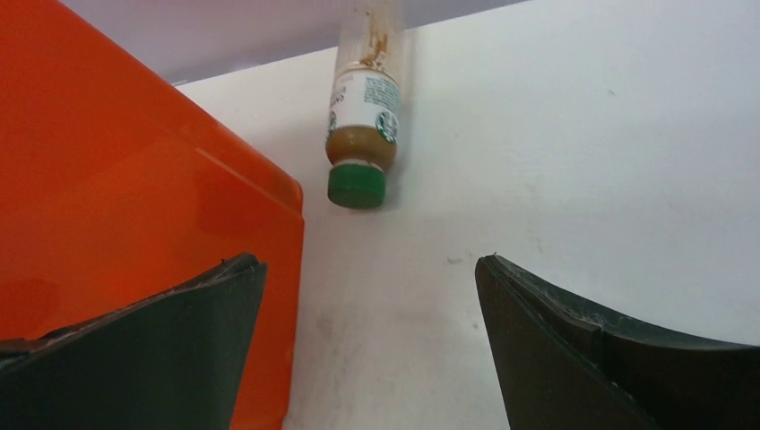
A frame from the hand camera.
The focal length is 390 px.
Prompt: Panning which way, right or left, would be sensible if you want the orange bin @ <141, 194> centred in the shot?
Options: left | right
Response: left

Prompt: If you swept your gaze across the photo from one side edge to the other, which edge, right or left, should you start from to reach the orange bin @ <141, 194> as late as possible?
Options: right | left
Response: right

